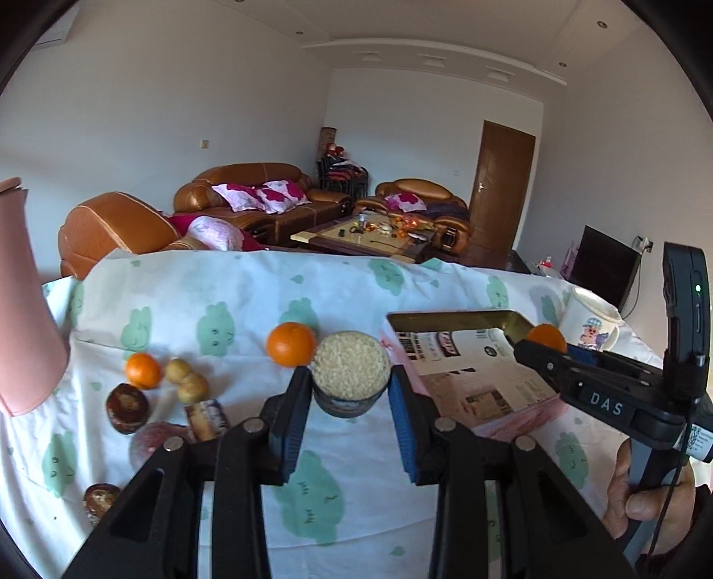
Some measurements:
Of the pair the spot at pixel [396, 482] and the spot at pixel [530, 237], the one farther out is the spot at pixel [530, 237].
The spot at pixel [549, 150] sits 2.7 m from the camera.
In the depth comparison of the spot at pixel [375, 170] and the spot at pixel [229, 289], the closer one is the spot at pixel [229, 289].
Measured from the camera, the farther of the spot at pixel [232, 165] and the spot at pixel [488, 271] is the spot at pixel [232, 165].
